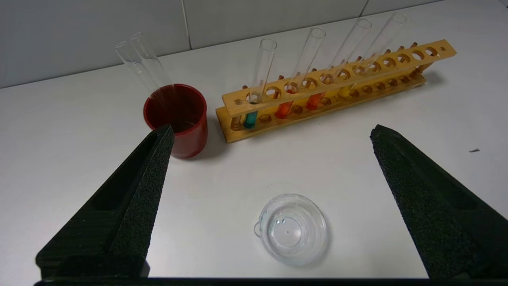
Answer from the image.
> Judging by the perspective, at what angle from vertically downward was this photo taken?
27°
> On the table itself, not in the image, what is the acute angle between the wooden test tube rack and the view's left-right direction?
22°
